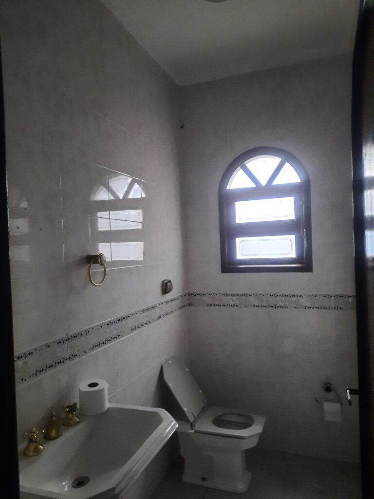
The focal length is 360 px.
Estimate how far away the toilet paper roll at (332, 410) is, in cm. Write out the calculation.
Edge pixels: (332, 401), (332, 422)
Actual span ≈ 13.4 cm
Span in pixels = 422 - 401 = 21 px
Depth = focal length * actual span / span in pixels = 360 * 13.4 / 21 = 229.7 cm
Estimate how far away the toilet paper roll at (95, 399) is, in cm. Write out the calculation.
Edge pixels: (93, 379), (93, 416)
Actual span ≈ 15.2 cm
Span in pixels = 416 - 379 = 37 px
Depth = focal length * actual span / span in pixels = 360 * 15.2 / 37 = 147.9 cm
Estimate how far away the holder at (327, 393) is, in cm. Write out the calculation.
Edge pixels: (314, 399), (341, 399)
Actual span ≈ 18.2 cm
Span in pixels = 341 - 314 = 27 px
Depth = focal length * actual span / span in pixels = 360 * 18.2 / 27 = 242.7 cm
